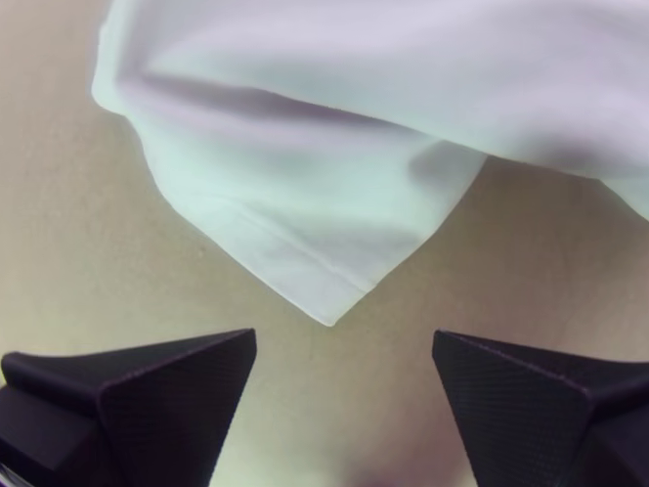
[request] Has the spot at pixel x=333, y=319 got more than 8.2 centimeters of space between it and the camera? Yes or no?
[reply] Yes
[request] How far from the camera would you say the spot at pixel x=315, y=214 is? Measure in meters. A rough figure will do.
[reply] 0.14 meters
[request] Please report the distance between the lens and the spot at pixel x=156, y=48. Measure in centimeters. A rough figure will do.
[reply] 12 centimeters
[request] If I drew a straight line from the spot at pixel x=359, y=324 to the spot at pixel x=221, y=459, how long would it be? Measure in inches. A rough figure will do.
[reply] 5 inches
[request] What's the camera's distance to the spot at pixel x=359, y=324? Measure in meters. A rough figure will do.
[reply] 0.15 meters
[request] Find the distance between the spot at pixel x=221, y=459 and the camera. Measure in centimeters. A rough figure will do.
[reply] 17 centimeters
